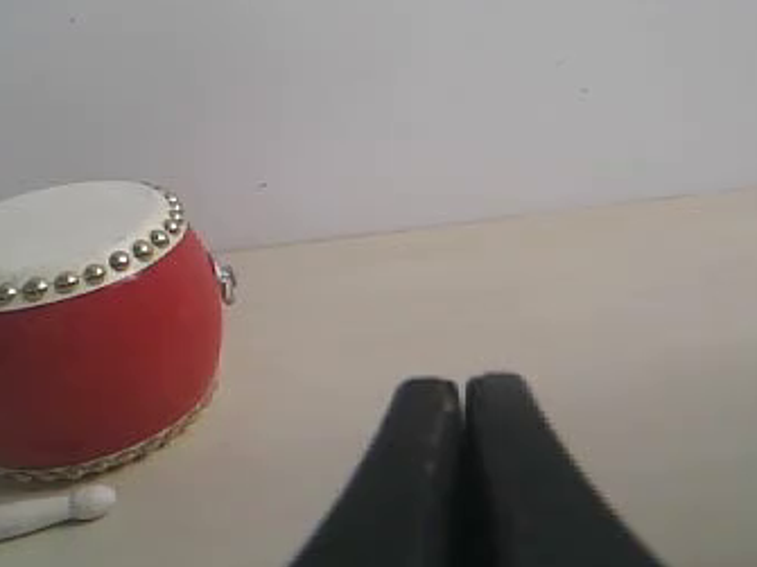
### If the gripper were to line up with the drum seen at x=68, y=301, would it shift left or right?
left

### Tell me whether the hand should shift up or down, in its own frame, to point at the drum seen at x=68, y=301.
down

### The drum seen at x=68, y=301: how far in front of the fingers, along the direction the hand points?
32.2 centimeters

